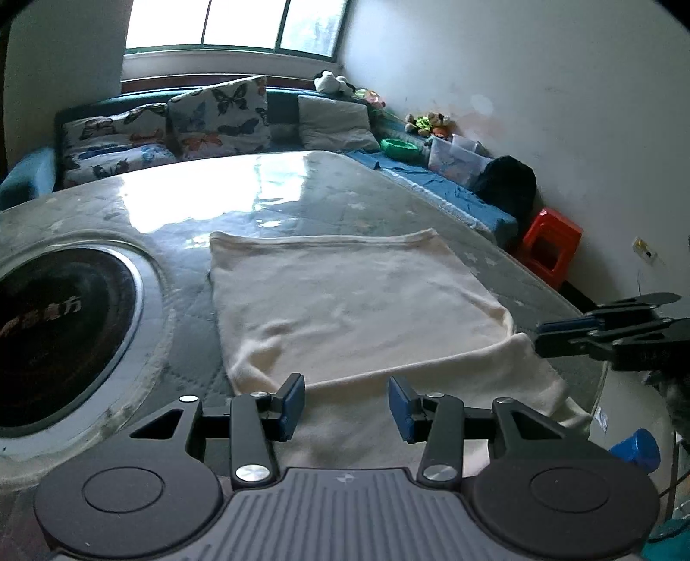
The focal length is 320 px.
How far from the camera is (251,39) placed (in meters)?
1.944

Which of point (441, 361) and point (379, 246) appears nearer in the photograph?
point (441, 361)

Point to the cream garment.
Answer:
(354, 302)

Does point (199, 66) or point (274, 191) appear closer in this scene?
point (274, 191)

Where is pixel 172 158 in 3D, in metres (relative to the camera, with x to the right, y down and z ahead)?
(-0.880, -0.746, 1.332)

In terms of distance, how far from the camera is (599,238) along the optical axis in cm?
147.3

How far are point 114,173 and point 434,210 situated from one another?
141.1 centimetres

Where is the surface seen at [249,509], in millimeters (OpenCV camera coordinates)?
(-17, 36, 47)

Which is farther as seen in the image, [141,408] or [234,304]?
[234,304]

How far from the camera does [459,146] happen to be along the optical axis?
1.789m

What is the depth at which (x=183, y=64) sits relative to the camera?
5.488 feet

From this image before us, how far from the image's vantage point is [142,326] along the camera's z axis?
220mm

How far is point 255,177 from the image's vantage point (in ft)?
1.621

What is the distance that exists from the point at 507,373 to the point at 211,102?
189.7cm

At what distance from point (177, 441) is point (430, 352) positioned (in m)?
0.218

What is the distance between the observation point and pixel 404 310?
0.290 meters

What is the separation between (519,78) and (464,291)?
2.104m

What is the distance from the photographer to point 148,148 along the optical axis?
1.248m
